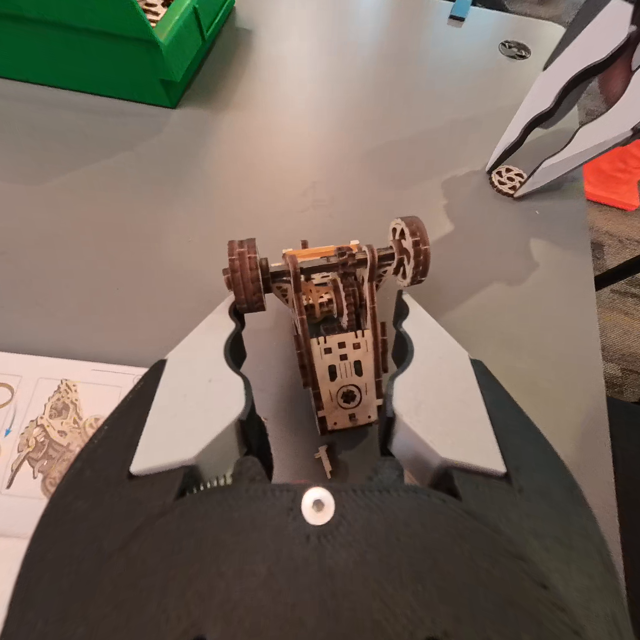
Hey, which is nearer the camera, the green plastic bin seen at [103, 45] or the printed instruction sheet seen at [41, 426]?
The printed instruction sheet
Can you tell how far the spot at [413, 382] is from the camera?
Approx. 8.0 centimeters
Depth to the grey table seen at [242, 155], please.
Approx. 22.6 centimeters
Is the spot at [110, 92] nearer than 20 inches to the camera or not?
Yes
